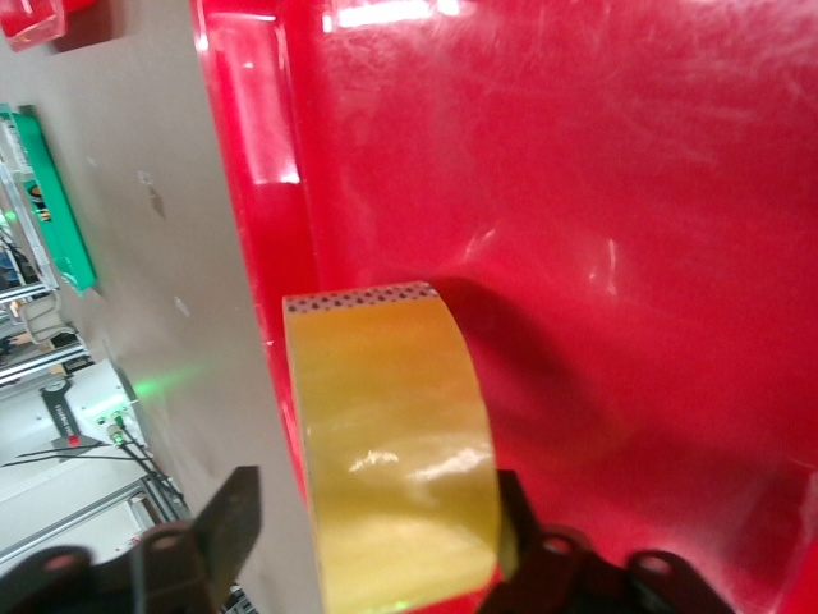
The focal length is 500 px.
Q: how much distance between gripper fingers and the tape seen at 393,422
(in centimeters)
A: 4.4 cm.
